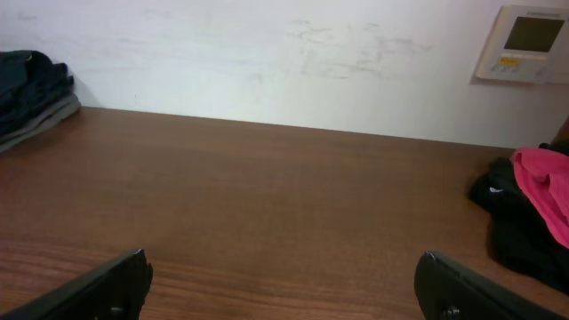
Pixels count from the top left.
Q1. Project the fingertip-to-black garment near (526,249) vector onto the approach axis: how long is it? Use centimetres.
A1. 19.4

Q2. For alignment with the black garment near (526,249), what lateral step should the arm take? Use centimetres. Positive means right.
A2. 28.9

